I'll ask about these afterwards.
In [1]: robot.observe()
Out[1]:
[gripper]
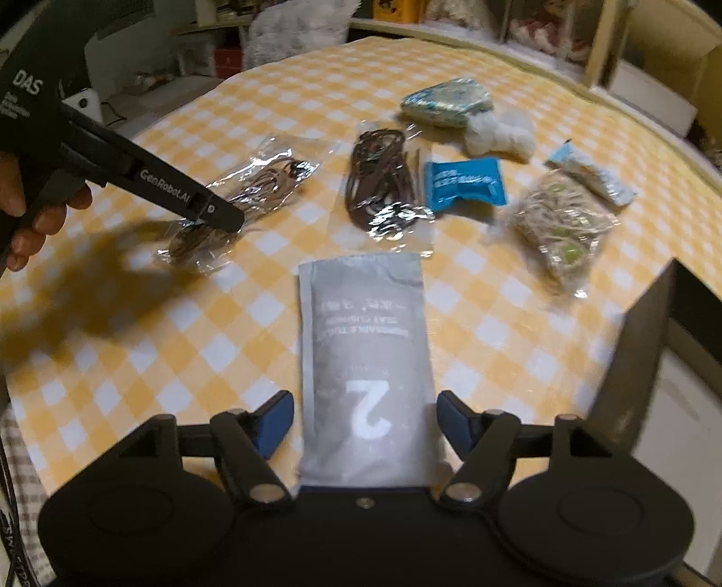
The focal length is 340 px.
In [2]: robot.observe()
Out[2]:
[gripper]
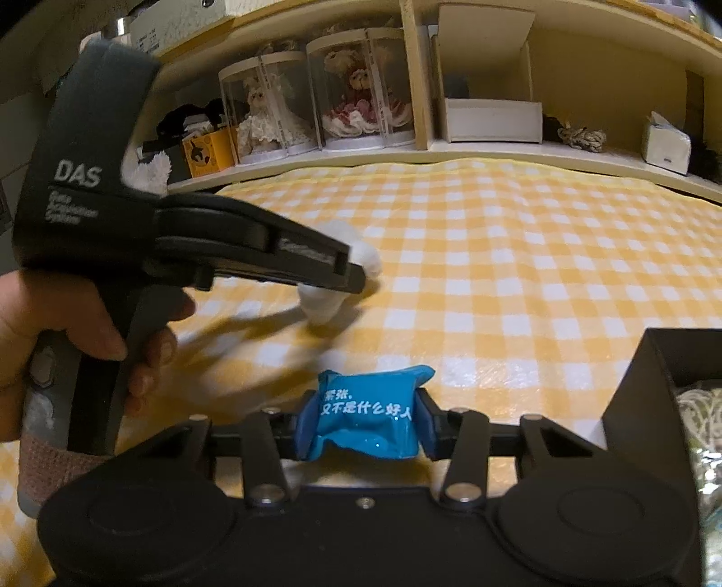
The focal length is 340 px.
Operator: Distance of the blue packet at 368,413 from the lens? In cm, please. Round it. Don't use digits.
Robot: Twelve centimetres
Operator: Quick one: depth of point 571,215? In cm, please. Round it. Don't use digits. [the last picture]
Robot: Thirty-one centimetres
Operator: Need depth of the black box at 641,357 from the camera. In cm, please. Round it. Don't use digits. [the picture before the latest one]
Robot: Fourteen centimetres
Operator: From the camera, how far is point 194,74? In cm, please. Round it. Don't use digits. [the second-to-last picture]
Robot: One hundred twelve centimetres
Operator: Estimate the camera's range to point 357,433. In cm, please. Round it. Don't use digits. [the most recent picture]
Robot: Twelve centimetres
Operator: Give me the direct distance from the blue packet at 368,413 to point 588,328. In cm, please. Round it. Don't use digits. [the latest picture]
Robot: Seventeen centimetres
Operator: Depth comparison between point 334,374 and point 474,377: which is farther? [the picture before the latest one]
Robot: Point 474,377
